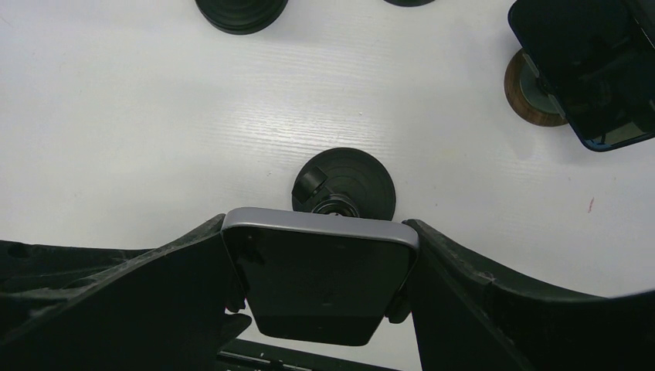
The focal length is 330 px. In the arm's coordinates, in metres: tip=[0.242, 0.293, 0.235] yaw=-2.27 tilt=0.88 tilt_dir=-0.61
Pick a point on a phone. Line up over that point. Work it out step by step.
Phone: at (324, 266)
Spot straight below the gripper: (319, 224)
Gap right in the image ≈ 0.005 m
Gap up in the image ≈ -0.012 m
Image right, in the arm's axes = (cos(yaw), sin(yaw)) = (cos(-2.27), sin(-2.27)) = (-0.644, -0.765)
Image up, in the arm's axes = (-sin(yaw), cos(yaw)) = (0.765, -0.644)
Move = gap right · image right + gap up · image up = 0.005 · (-0.644, -0.765) + (-0.012) · (0.765, -0.644) = (-0.012, 0.004) m
Goal = tip + move = (0.242, 0.293) + (-0.012, 0.004) = (0.230, 0.297) m
Distance to move = √((-0.012)² + 0.004²) = 0.013 m
Already lined up (within 0.02 m)? 0.013 < 0.02, so yes
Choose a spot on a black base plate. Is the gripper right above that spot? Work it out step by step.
Black base plate: at (360, 181)
Spot straight below the gripper: (319, 224)
Gap right in the image ≈ 0.018 m
Gap up in the image ≈ 0.023 m
Image right, in the arm's axes = (cos(yaw), sin(yaw)) = (cos(-2.27), sin(-2.27)) = (-0.644, -0.765)
Image up, in the arm's axes = (-sin(yaw), cos(yaw)) = (0.765, -0.644)
Move = gap right · image right + gap up · image up = 0.018 · (-0.644, -0.765) + 0.023 · (0.765, -0.644) = (0.006, -0.029) m
Goal = tip + move = (0.242, 0.293) + (0.006, -0.029) = (0.248, 0.264) m
Distance to move = √(0.006² + (-0.029)²) = 0.030 m
Lined up (within 0.02 m)? 0.030 ≥ 0.02, so no
